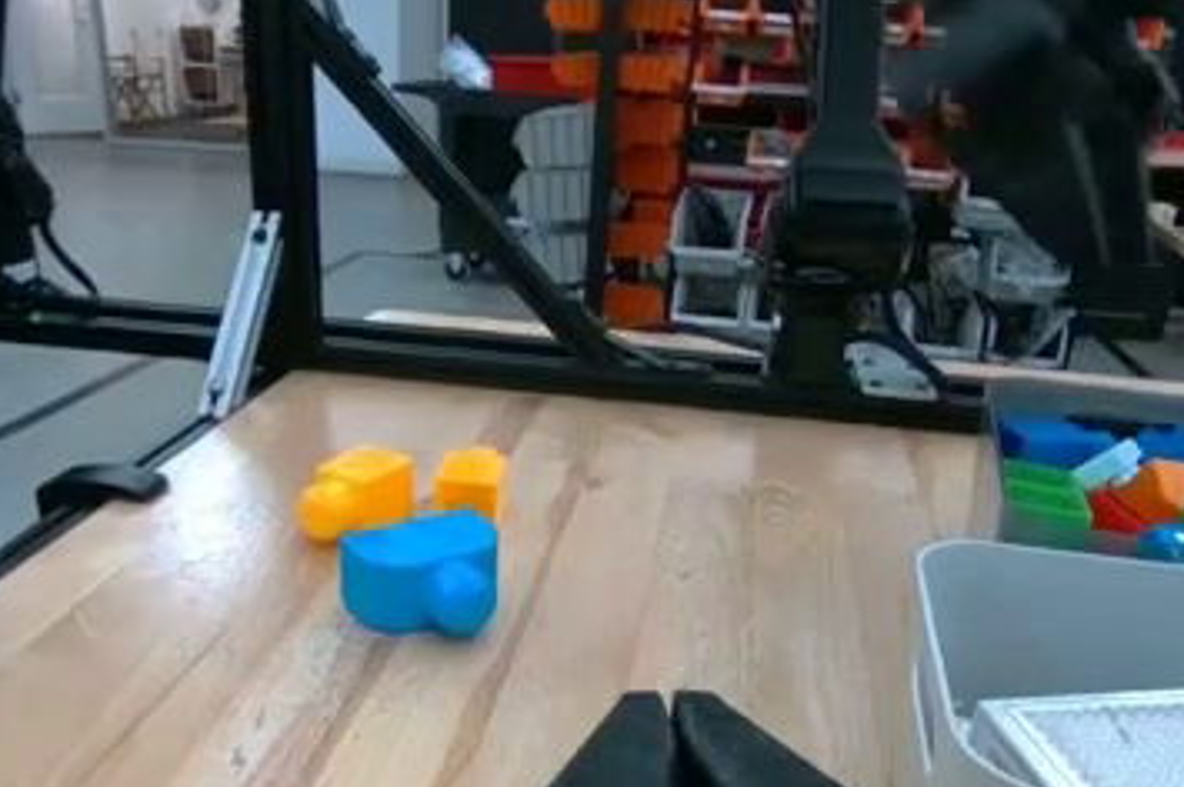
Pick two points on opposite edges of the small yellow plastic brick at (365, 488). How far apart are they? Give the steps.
Actual size: about 5.8 cm
Endpoints: (300, 507), (412, 475)
Size in pixels = sqrt((412 - 300)^2 + (507 - 475)^2) = 116 px
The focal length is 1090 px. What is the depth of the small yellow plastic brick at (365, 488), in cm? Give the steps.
Distance from the camera = focal length * actual size / size in pixels = 1090 * 5.8 / 116 = 54.5 cm
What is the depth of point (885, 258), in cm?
67.7
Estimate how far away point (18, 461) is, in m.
2.71
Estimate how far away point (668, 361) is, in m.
0.78
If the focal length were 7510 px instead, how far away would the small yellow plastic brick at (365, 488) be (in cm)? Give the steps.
Distance from the camera = focal length * actual size / size in pixels = 7510 * 5.8 / 116 = 375.5 cm
